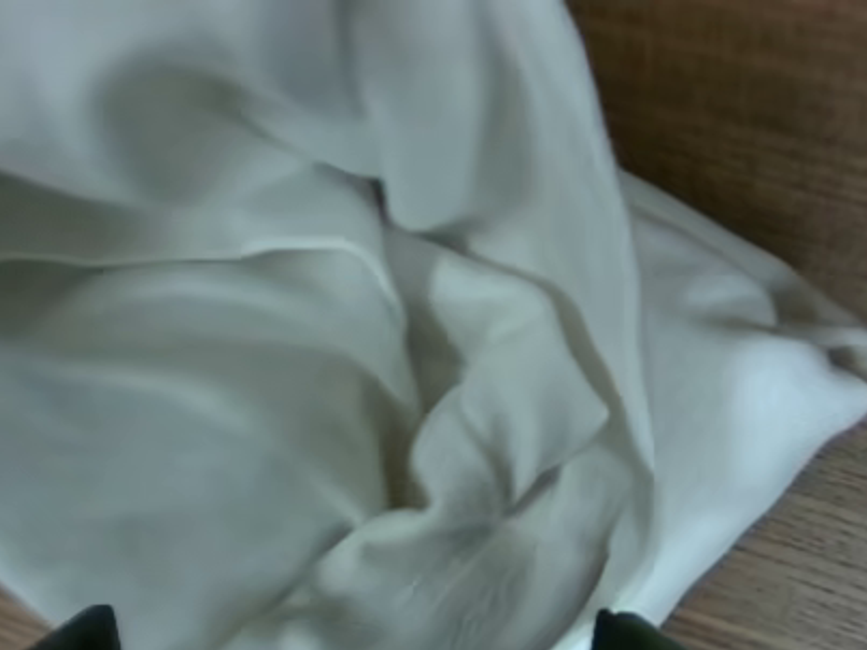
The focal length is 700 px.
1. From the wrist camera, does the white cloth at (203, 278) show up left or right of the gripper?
left
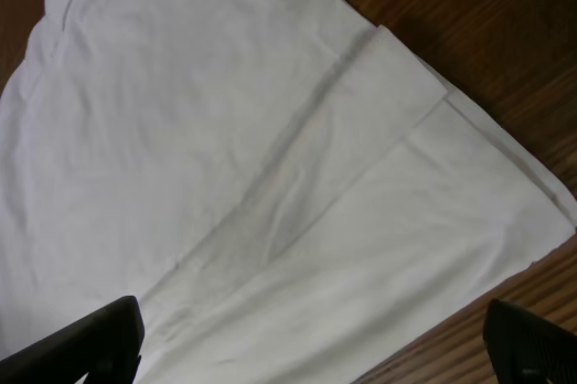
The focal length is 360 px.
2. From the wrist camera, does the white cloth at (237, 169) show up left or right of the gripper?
left
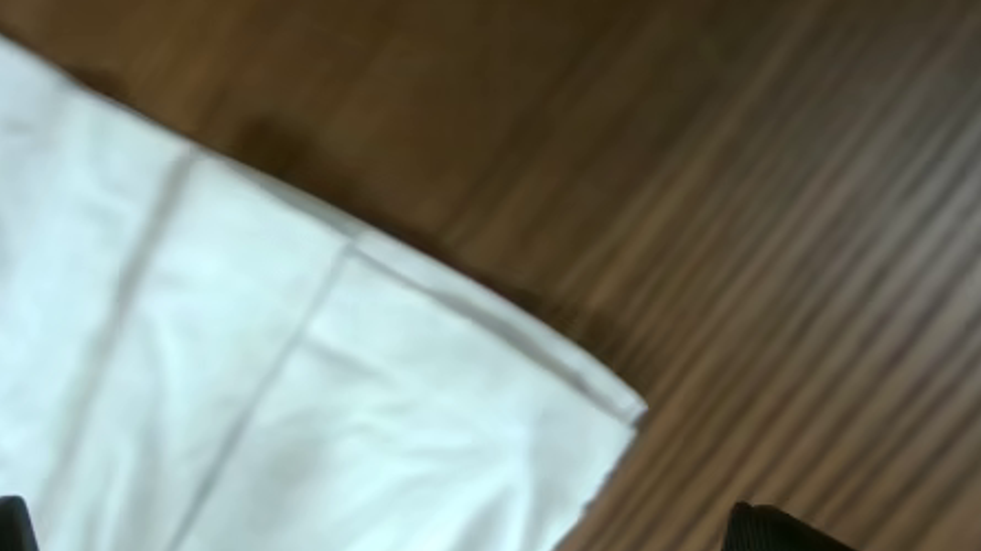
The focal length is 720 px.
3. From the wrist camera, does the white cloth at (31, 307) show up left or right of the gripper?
left
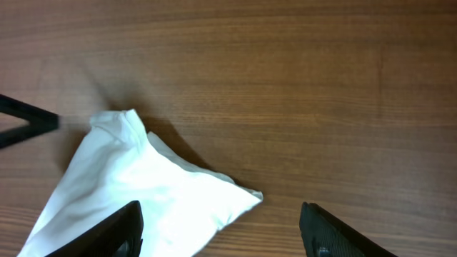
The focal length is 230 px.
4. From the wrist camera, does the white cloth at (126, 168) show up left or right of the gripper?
left
